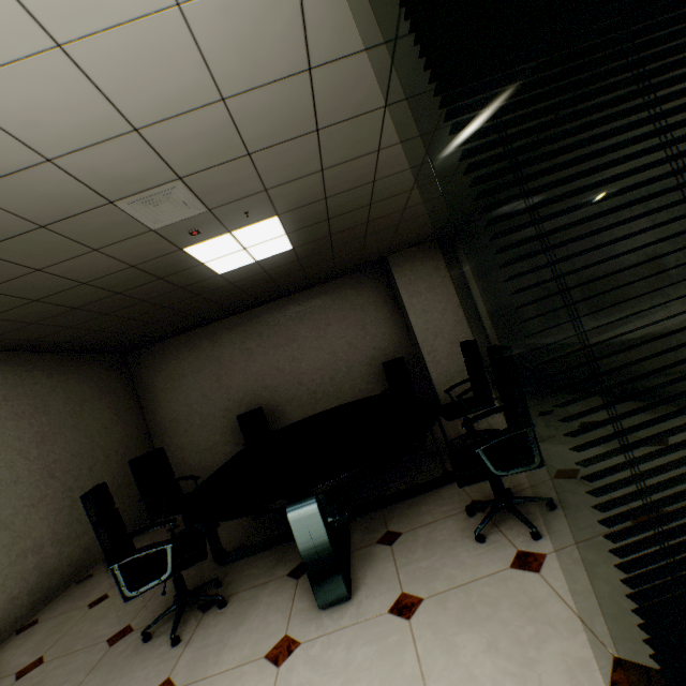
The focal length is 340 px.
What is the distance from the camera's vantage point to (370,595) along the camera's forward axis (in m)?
2.16

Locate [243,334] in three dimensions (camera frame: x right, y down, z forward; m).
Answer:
(-1.95, -0.16, 6.73)

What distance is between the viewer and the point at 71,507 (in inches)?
178

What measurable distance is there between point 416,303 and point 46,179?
532 cm

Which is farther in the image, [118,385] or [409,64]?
[118,385]

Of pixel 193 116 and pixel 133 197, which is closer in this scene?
pixel 193 116

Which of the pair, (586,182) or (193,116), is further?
(586,182)

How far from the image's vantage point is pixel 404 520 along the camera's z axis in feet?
9.52

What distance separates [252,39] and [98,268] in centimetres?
251

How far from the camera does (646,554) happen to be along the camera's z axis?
83 cm

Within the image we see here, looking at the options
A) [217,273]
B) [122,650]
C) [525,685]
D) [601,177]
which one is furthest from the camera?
[217,273]

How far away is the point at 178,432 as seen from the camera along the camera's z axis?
665 cm

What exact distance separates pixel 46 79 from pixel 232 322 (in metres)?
5.40

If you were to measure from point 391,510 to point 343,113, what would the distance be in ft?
10.6

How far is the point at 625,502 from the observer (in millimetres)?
806

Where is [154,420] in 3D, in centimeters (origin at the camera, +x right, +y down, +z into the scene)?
(-366, 151, 667)

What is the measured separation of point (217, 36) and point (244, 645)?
129 inches

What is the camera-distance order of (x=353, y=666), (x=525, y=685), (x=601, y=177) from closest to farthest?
(x=525, y=685)
(x=353, y=666)
(x=601, y=177)

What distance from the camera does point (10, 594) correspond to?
3.52 m

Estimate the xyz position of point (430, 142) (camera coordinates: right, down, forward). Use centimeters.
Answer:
(77, -177, 303)

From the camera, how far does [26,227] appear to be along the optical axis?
2.31 m

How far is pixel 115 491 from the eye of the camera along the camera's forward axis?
17.5 feet

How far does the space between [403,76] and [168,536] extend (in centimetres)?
567
